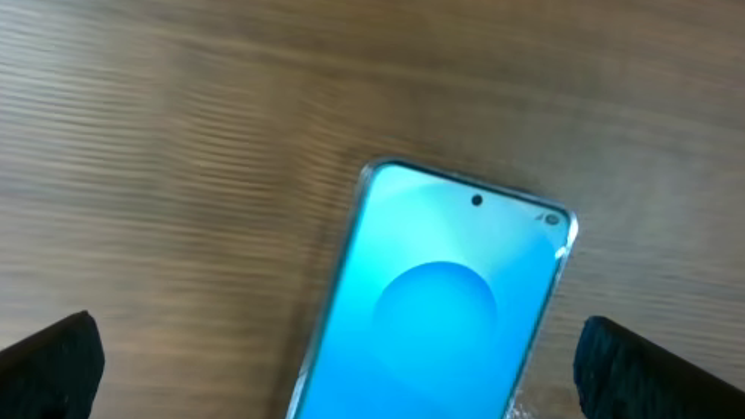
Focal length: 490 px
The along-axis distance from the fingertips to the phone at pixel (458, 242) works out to 5.2cm.
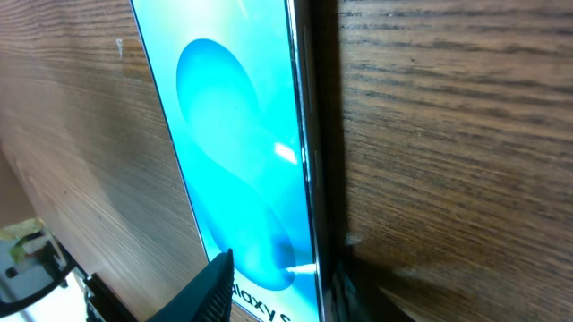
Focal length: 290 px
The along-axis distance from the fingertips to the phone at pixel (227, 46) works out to 1.1cm.
